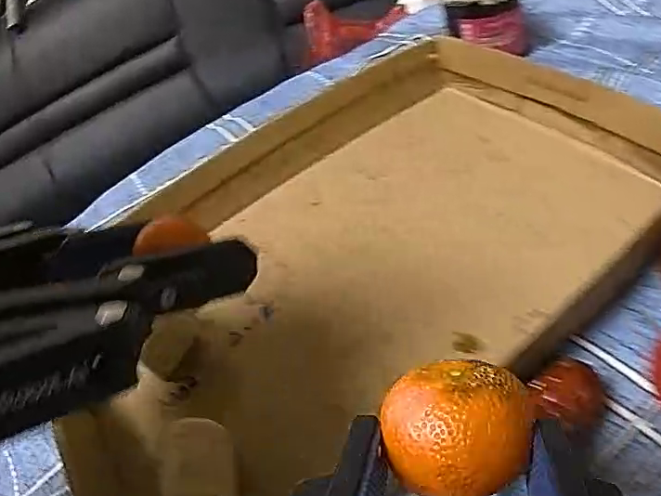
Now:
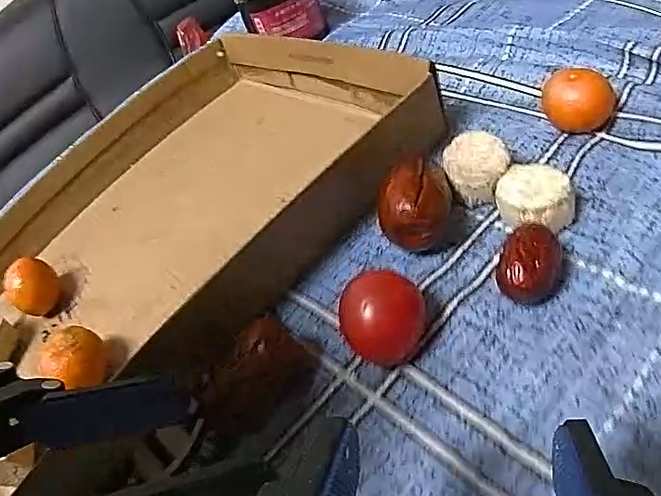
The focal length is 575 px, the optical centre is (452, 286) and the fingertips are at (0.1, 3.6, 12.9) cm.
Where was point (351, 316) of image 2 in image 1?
out of view
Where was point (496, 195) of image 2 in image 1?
out of view
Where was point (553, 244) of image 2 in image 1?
out of view
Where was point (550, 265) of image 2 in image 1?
out of view
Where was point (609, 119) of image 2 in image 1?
out of view
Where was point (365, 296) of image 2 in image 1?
out of view
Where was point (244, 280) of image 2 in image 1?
[562, 326]
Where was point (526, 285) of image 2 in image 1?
out of view
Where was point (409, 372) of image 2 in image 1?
out of view
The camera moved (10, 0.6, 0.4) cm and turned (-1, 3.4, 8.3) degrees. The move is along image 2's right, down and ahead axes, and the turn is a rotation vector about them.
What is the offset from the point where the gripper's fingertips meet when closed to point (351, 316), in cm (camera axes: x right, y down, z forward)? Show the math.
In image 1: out of view, so can't triangulate
Estimated depth ≈ 18.6 cm
Right of the camera = (x - centre x) * depth / focal length = (351 - 452) * 18.6 / 575 = -3.3 cm
Down from the camera = (y - centre y) * depth / focal length = (316 - 286) * 18.6 / 575 = 1.0 cm
From the fingertips = (right, down, depth) - fingertips = (-3.3, 1.0, 18.6) - (0.1, 3.6, 12.9) = (-3.4, -2.6, 5.7) cm
Would closing now pinch that exact spot? no
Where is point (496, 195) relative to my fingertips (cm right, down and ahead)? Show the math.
In image 1: out of view, so can't triangulate
Estimated depth ≈ 21.7 cm
Right of the camera = (x - centre x) * depth / focal length = (496 - 452) * 21.7 / 575 = 1.7 cm
Down from the camera = (y - centre y) * depth / focal length = (195 - 286) * 21.7 / 575 = -3.4 cm
From the fingertips = (right, down, depth) - fingertips = (1.7, -3.4, 21.7) - (0.1, 3.6, 12.9) = (1.6, -7.0, 8.8) cm
Would closing now pinch that exact spot? no
